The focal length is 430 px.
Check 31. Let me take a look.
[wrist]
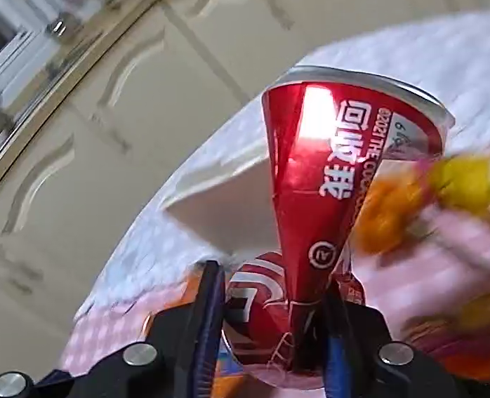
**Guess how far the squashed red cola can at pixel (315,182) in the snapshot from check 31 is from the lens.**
8.9 centimeters

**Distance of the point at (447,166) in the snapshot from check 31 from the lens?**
20.2 centimeters

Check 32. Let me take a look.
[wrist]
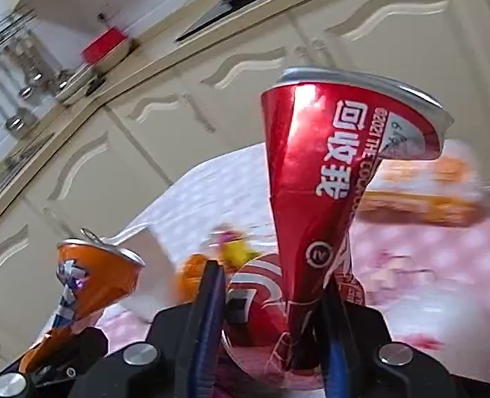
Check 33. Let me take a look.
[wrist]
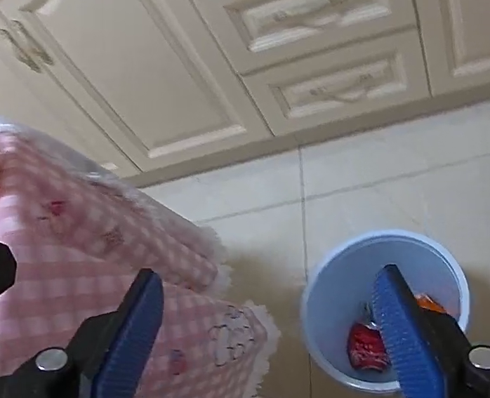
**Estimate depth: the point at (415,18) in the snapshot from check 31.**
80.6 centimeters

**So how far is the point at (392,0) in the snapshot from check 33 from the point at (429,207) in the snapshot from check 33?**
45.6 centimeters

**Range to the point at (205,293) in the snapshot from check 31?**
10.4 centimeters

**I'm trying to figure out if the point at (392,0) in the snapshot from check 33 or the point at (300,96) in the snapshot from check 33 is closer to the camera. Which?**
the point at (392,0) in the snapshot from check 33

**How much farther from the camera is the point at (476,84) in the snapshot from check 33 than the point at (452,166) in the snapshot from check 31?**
70.5 centimeters

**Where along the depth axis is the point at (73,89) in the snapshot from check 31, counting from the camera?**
107.1 centimeters

